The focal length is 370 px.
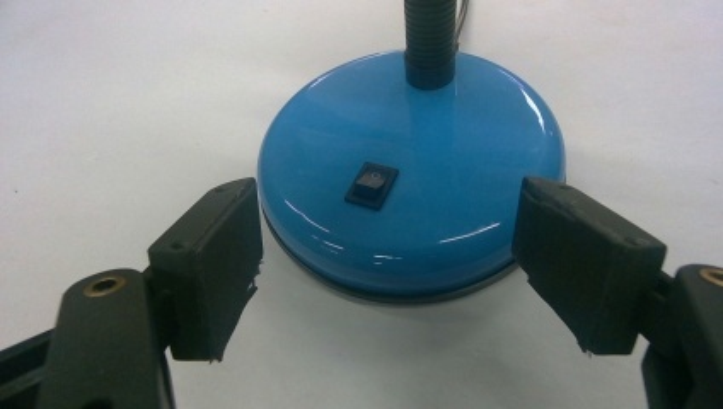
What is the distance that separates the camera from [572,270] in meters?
0.080

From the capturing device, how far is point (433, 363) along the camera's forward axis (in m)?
0.132

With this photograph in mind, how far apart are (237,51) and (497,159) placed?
8.50 inches

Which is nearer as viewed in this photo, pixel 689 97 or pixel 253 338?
pixel 253 338

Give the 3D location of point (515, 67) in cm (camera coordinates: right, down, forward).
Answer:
(9.3, -8.3, 22.3)

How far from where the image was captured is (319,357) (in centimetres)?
13.8

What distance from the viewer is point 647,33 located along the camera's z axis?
8.91 inches

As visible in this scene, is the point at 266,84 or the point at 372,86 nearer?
the point at 372,86

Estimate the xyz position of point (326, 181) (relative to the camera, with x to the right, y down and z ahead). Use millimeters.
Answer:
(-14, -9, 155)

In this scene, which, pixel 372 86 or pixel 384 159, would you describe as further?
pixel 372 86

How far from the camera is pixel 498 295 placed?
0.143 meters

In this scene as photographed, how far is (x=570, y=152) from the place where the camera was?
0.179m

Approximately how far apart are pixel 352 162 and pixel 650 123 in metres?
0.152

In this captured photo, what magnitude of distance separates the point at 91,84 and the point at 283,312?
0.253m

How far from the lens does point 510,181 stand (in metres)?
0.145

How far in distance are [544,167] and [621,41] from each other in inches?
5.65

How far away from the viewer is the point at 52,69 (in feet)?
0.985

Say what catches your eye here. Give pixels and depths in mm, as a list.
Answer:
- small black switch [372, 184]: 146 mm
